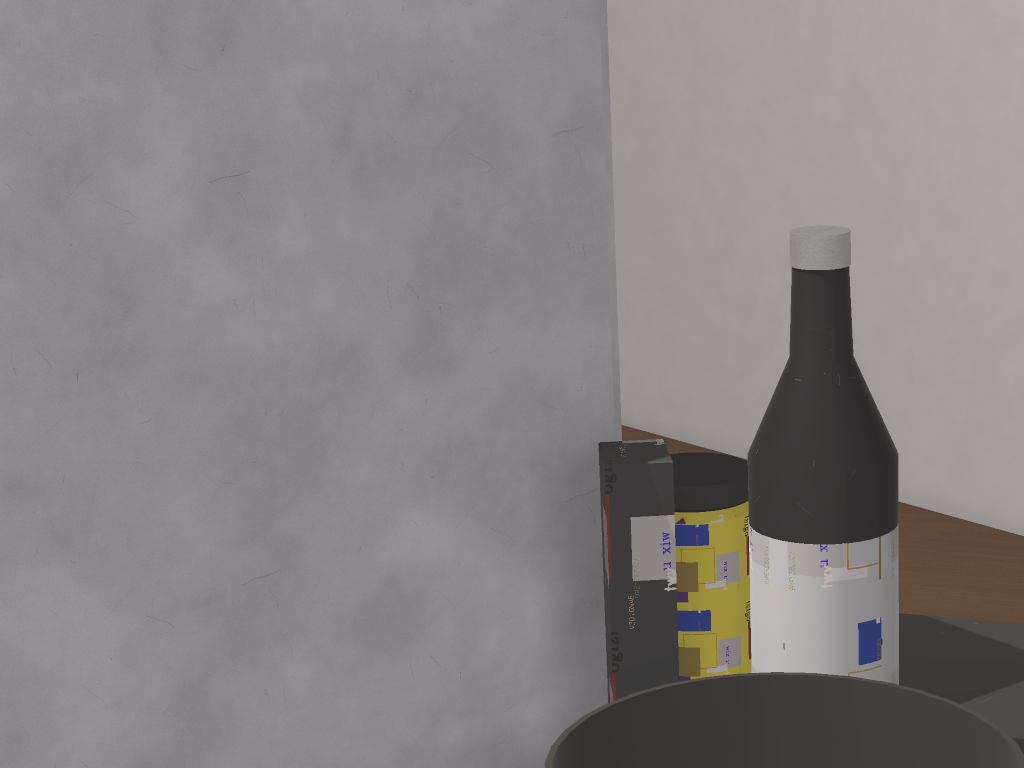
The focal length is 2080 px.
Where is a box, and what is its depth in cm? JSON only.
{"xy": [638, 565], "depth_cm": 109.4}
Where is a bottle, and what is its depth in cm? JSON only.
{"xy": [823, 491], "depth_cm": 102.6}
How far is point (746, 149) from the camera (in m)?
4.428
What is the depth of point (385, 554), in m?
1.059
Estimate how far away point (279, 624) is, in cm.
102.9
